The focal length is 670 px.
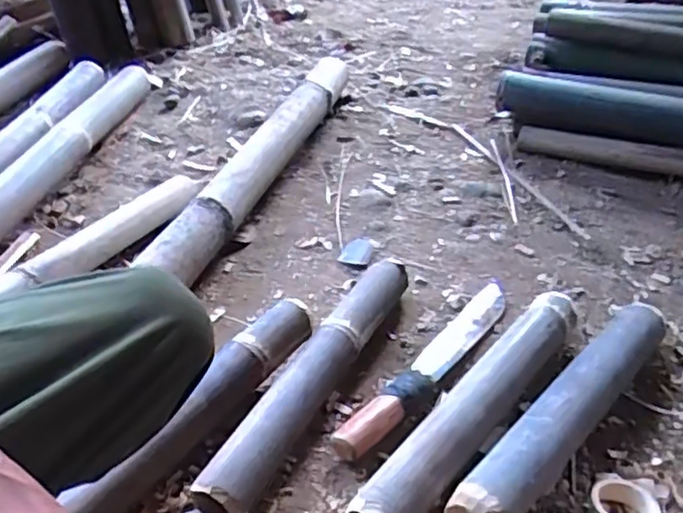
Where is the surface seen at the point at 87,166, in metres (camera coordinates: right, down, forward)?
(-0.438, -0.156, 1.146)

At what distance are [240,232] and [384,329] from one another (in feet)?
1.013

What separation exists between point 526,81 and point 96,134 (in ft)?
2.529

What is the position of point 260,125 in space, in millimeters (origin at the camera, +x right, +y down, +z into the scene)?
(-152, -244, 1253)

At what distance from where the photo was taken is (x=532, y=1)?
1885mm

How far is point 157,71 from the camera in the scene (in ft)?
4.717

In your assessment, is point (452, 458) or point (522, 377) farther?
point (522, 377)

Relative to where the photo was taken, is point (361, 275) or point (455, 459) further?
point (361, 275)

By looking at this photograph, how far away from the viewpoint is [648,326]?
0.750m

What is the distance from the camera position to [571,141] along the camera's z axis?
1155mm

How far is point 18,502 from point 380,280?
0.586m

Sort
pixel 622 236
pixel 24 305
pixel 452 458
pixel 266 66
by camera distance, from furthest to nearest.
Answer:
pixel 266 66, pixel 622 236, pixel 452 458, pixel 24 305

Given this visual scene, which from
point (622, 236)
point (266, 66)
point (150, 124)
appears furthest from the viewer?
point (266, 66)

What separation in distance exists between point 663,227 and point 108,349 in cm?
86.5

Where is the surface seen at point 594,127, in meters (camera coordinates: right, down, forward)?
(0.430, -0.219, 1.156)

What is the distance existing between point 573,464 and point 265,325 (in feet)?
1.141

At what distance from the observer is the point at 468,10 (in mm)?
1846

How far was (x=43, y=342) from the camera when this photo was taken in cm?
43.5

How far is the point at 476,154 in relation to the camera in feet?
3.912

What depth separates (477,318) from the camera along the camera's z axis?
0.836m

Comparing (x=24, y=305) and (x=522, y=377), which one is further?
(x=522, y=377)

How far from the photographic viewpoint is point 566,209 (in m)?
1.050

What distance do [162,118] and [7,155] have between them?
319mm
